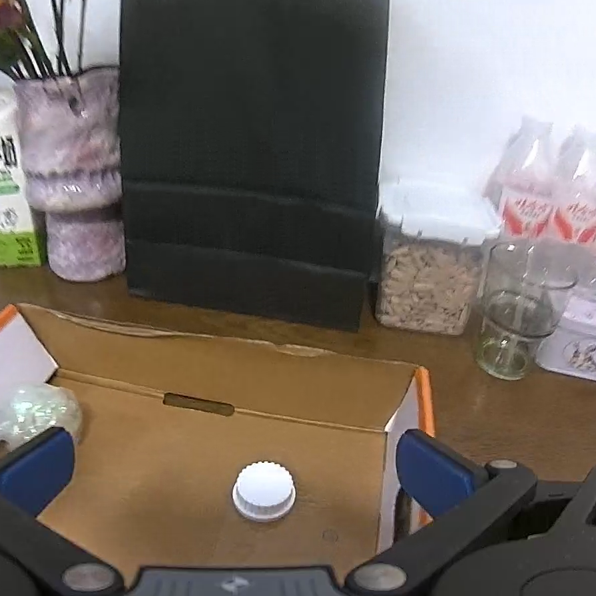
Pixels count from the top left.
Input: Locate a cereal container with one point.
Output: (427, 260)
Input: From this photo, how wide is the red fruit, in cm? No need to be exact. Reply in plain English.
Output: I don't see any red fruit in this image.
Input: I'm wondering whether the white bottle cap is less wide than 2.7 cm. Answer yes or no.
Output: no
